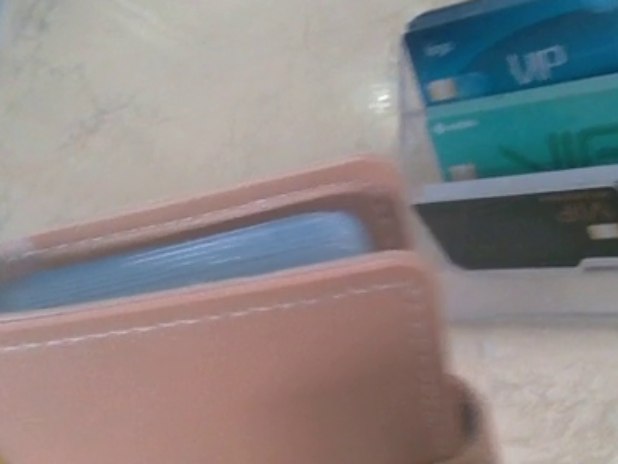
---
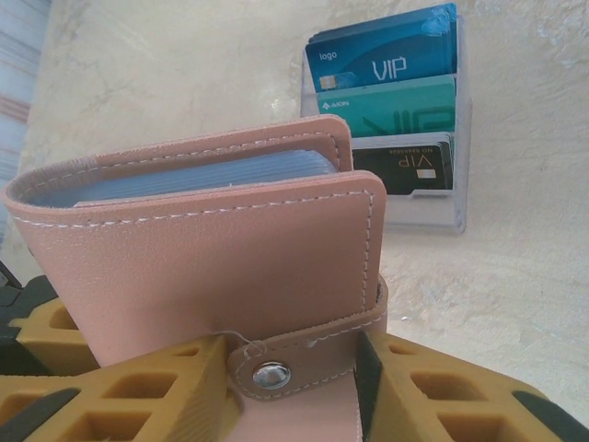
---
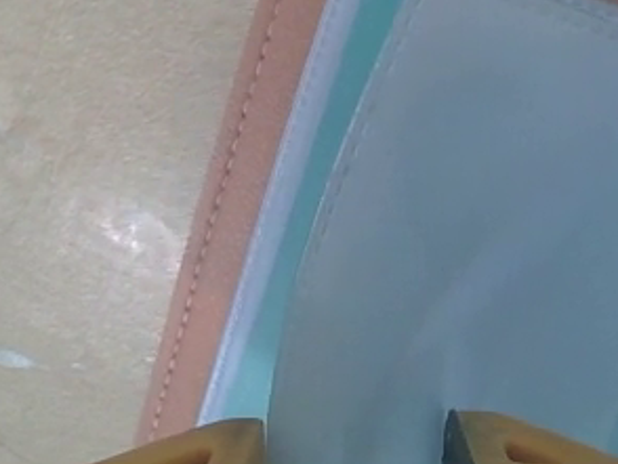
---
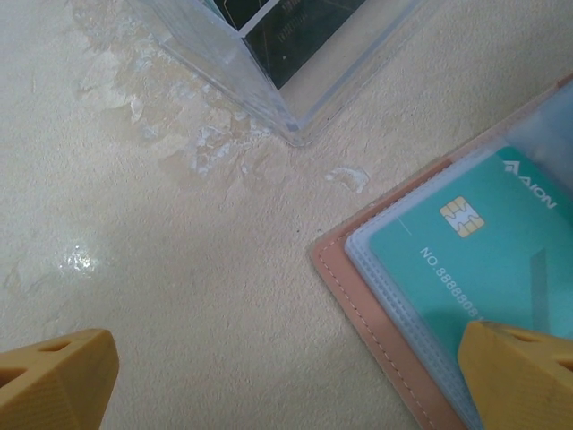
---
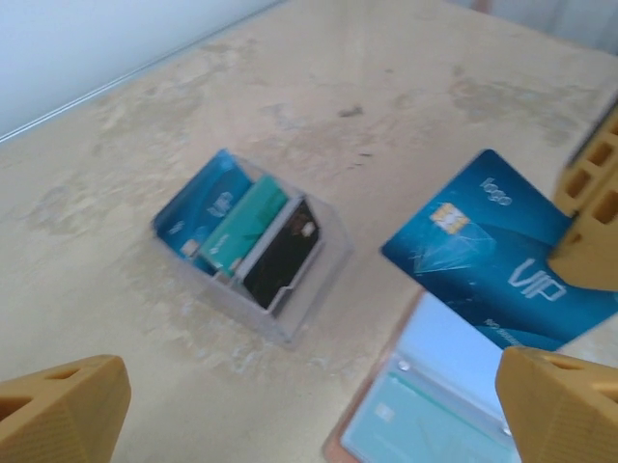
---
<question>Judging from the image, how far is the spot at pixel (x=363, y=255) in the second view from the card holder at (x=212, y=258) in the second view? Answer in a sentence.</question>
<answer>A string stretched from the spot at pixel (x=363, y=255) in the second view to the card holder at (x=212, y=258) in the second view would measure 3.2cm.</answer>
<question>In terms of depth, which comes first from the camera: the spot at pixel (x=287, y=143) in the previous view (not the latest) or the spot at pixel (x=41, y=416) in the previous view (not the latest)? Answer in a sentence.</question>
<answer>Between the spot at pixel (x=287, y=143) in the previous view (not the latest) and the spot at pixel (x=41, y=416) in the previous view (not the latest), the one more in the foreground is the spot at pixel (x=41, y=416) in the previous view (not the latest).</answer>
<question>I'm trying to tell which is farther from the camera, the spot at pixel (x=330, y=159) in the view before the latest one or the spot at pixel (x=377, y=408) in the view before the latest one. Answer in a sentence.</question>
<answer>In terms of distance to the camera, between the spot at pixel (x=330, y=159) in the view before the latest one and the spot at pixel (x=377, y=408) in the view before the latest one the larger belongs to the spot at pixel (x=330, y=159) in the view before the latest one.</answer>
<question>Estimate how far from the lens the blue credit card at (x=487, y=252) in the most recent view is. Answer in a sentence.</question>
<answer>The camera sees the blue credit card at (x=487, y=252) in the most recent view at a depth of 13.8cm.</answer>
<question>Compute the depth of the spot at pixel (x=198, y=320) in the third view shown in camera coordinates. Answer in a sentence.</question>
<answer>The spot at pixel (x=198, y=320) in the third view shown sits 13.9cm from the camera.</answer>
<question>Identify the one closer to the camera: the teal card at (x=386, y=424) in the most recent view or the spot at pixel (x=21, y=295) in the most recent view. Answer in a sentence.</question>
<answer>Weighing the teal card at (x=386, y=424) in the most recent view against the spot at pixel (x=21, y=295) in the most recent view for camera distance, the nearer is the teal card at (x=386, y=424) in the most recent view.</answer>
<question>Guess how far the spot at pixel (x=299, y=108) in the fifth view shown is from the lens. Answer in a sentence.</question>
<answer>Looking through the camera, the spot at pixel (x=299, y=108) in the fifth view shown is about 45.4cm away.</answer>
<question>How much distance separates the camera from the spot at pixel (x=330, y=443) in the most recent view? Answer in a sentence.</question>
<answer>Measured from the camera, the spot at pixel (x=330, y=443) in the most recent view is 24.6cm away.</answer>
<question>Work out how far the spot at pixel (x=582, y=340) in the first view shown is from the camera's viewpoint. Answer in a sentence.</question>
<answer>The scene depth at the spot at pixel (x=582, y=340) in the first view shown is 26.2cm.</answer>
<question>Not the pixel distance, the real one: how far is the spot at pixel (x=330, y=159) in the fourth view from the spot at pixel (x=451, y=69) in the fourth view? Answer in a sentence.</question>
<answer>Taking depth into account, the spot at pixel (x=330, y=159) in the fourth view and the spot at pixel (x=451, y=69) in the fourth view are 5.8cm apart.</answer>
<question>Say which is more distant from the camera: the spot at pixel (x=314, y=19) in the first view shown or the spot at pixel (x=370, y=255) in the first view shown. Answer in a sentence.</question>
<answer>Between the spot at pixel (x=314, y=19) in the first view shown and the spot at pixel (x=370, y=255) in the first view shown, the object deeper in the scene is the spot at pixel (x=314, y=19) in the first view shown.</answer>
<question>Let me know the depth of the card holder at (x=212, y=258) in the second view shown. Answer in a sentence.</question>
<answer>The card holder at (x=212, y=258) in the second view shown is at a depth of 7.4cm.</answer>
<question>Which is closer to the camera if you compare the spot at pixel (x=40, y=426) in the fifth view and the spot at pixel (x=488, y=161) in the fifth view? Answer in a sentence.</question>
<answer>Of the spot at pixel (x=40, y=426) in the fifth view and the spot at pixel (x=488, y=161) in the fifth view, the camera is closer to the spot at pixel (x=40, y=426) in the fifth view.</answer>
